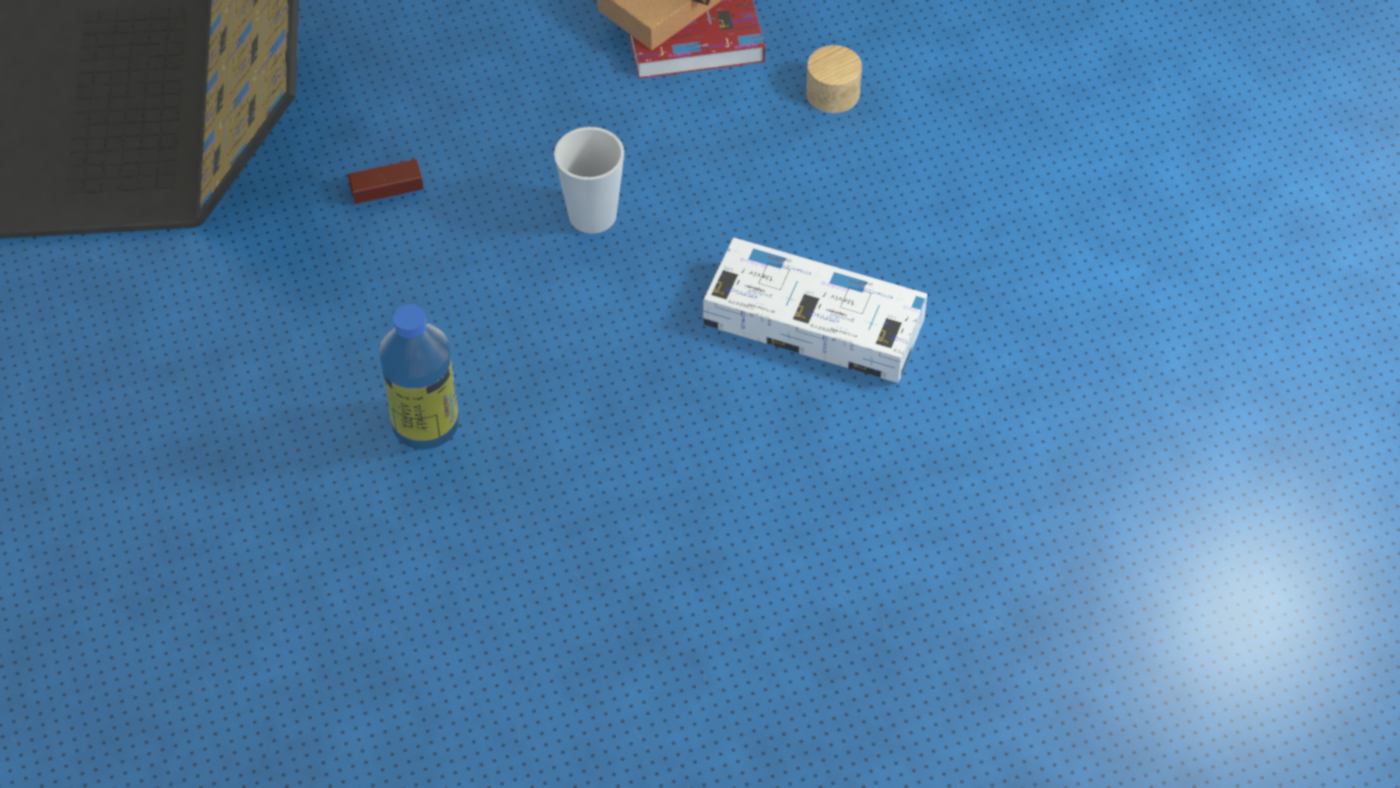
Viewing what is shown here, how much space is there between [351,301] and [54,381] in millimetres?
302

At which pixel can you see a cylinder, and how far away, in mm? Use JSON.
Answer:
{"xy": [833, 79], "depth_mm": 2653}

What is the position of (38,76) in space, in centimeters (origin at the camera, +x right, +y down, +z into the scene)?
(-71.3, -34.2, 269.8)

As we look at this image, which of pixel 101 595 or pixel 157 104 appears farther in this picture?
pixel 157 104

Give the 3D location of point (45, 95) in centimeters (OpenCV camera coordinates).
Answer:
(-70.1, -32.0, 268.2)

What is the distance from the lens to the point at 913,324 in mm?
2462

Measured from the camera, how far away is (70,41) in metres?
2.729

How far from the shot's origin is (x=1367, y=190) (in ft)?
8.593

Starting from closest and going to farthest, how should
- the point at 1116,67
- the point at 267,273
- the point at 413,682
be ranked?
1. the point at 413,682
2. the point at 267,273
3. the point at 1116,67

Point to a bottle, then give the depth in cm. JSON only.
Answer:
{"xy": [419, 380], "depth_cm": 233.6}

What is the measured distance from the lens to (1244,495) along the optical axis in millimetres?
2395

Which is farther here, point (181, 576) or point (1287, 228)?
point (1287, 228)

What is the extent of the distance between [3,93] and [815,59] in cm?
87.0

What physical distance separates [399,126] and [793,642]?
0.753 metres

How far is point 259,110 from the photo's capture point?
2.499 metres

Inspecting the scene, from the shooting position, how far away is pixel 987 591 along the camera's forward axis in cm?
233.2

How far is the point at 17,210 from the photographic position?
2.588 metres

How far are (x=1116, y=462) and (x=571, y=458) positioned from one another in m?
0.526

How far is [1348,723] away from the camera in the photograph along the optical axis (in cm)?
225.1
